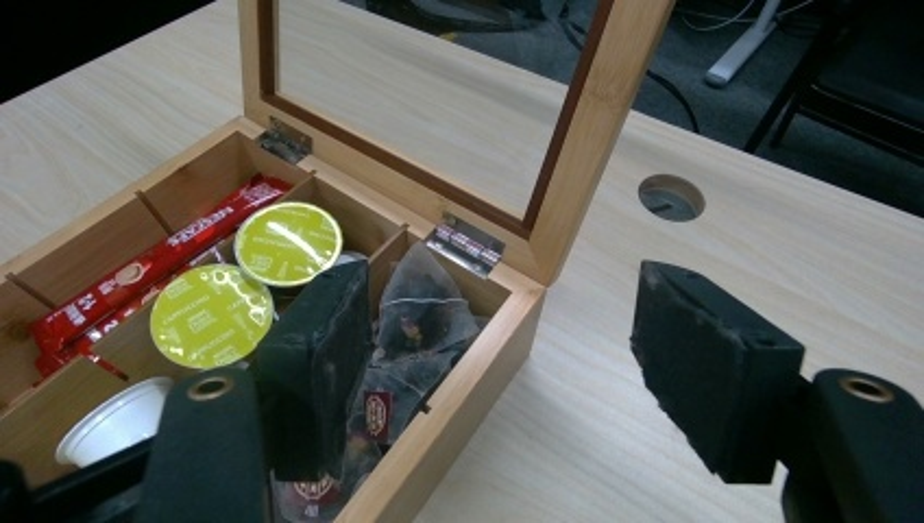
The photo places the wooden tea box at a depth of 10 inches.
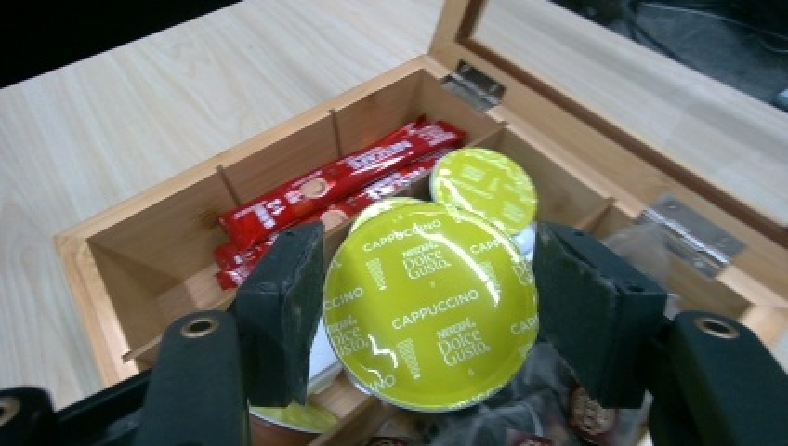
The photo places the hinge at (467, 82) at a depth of 10 inches.
